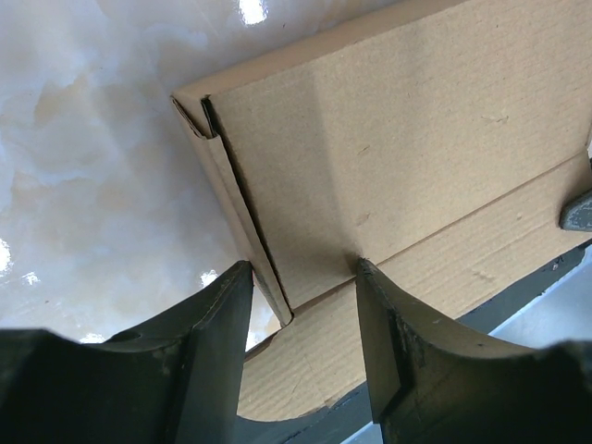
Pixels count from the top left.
Prompt: Which has the larger distance to the camera, pixel column 538, row 197 or pixel column 185, row 104?
Response: Pixel column 538, row 197.

Prompt: Estimate the camera's range to pixel column 279, row 351.
Response: 148 mm.

Prompt: What's the range from the camera to pixel column 564, row 302?
Response: 420 mm.

Prompt: Pixel column 564, row 302 is how far from pixel column 318, row 234?
Response: 429 mm.

Prompt: which is deeper pixel column 301, row 351 or pixel column 318, row 234
Response: Pixel column 301, row 351.

Prompt: Tell me the distance between the camera and pixel column 250, row 29.
Response: 136 mm.

Prompt: How far is pixel column 538, row 197 away from pixel column 301, row 351?
Response: 140 mm.

